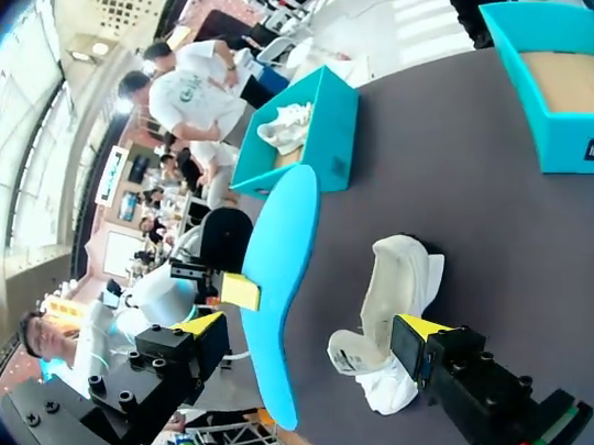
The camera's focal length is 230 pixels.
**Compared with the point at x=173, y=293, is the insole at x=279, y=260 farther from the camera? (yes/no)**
No.

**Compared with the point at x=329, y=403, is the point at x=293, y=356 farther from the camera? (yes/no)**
Yes.

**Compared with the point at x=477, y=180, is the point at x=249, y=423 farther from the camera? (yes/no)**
Yes.

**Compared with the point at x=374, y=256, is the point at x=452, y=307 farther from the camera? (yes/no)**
No.

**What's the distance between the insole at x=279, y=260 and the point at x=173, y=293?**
Estimated: 28.7 cm.

